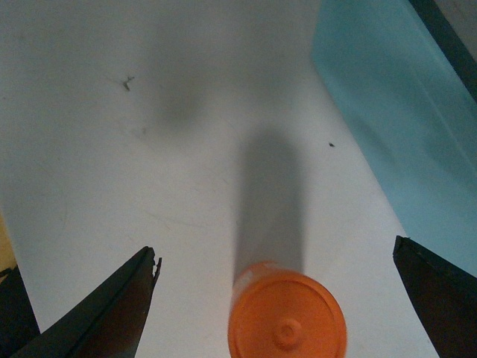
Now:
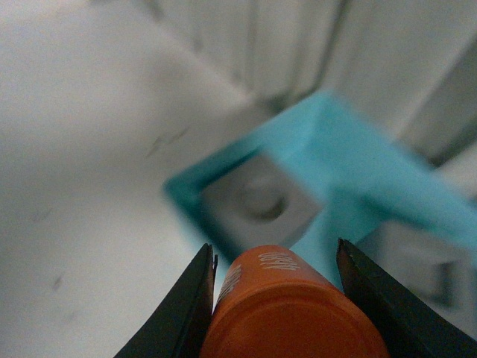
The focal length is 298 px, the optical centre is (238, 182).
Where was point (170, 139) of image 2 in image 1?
out of view
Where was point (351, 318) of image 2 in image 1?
on the gripper
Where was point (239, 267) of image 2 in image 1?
on the gripper
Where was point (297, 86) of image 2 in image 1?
out of view
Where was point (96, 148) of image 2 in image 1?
out of view
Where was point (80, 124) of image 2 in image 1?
out of view
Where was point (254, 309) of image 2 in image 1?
moved
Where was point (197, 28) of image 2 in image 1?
out of view
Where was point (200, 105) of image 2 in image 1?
out of view
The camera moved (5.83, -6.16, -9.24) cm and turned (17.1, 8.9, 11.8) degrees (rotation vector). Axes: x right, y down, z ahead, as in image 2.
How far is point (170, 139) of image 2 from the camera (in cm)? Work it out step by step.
Same point in image 1: out of view, so can't triangulate
Estimated depth ≈ 40.3 cm
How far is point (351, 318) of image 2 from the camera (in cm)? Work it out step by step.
Same point in image 1: it moves with the camera, so can't triangulate
Estimated depth ≈ 6.9 cm
